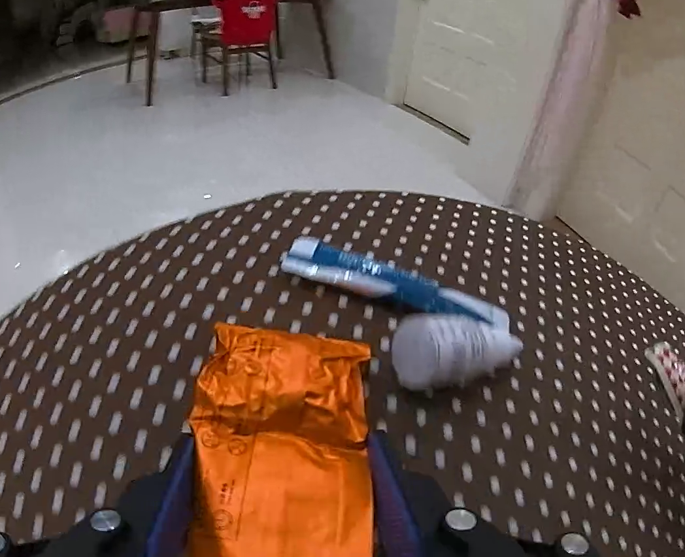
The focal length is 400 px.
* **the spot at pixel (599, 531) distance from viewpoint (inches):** 4.1
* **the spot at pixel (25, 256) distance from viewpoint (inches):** 44.7
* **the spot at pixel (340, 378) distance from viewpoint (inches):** 4.7
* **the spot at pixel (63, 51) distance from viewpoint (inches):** 139.6
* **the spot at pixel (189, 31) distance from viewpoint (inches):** 124.6
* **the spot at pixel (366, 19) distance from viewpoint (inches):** 97.0
